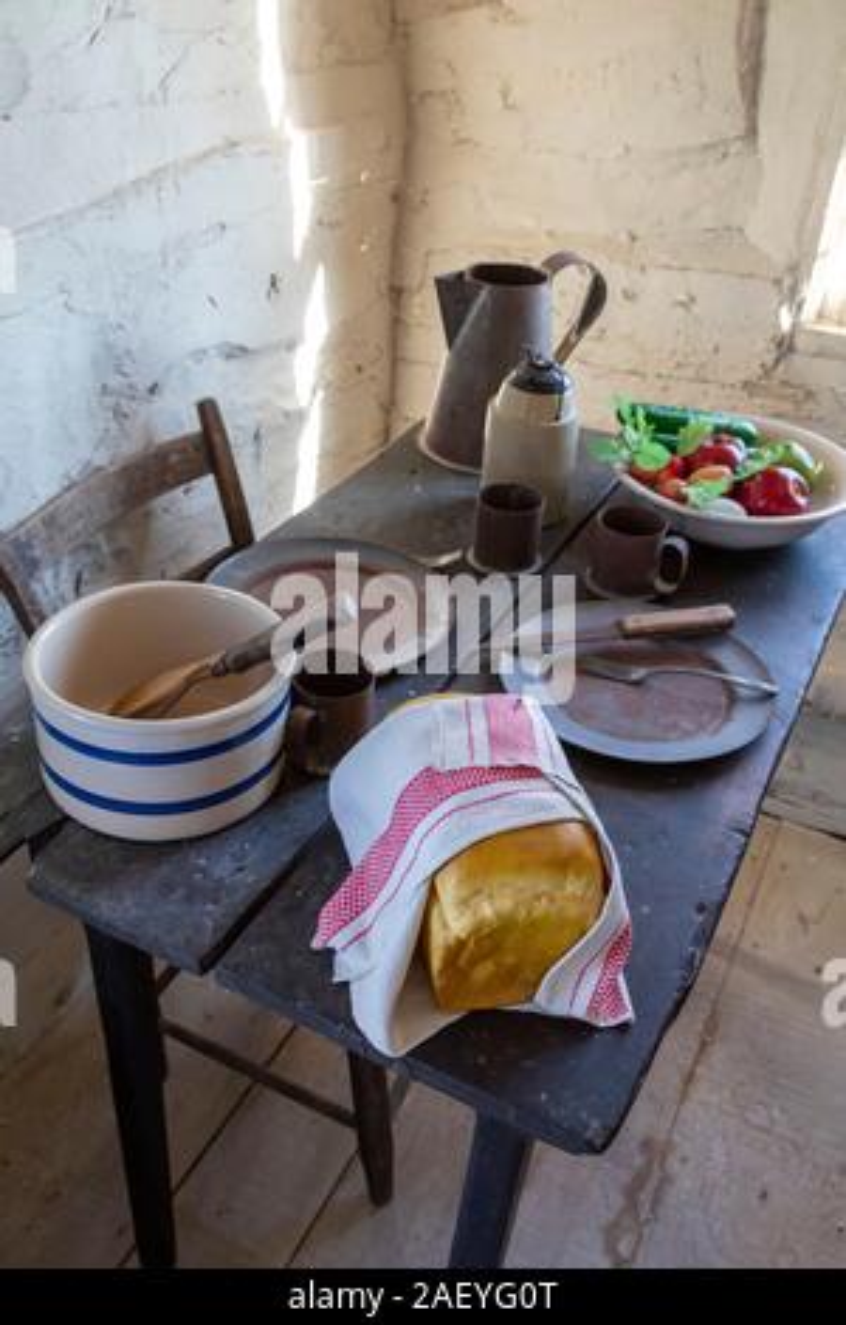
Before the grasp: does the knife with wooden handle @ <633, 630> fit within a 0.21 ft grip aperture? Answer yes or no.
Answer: Yes
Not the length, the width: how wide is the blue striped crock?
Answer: Around 0.7 ft, I'd say.
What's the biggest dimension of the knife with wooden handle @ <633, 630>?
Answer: Somewhere around 0.7 ft.
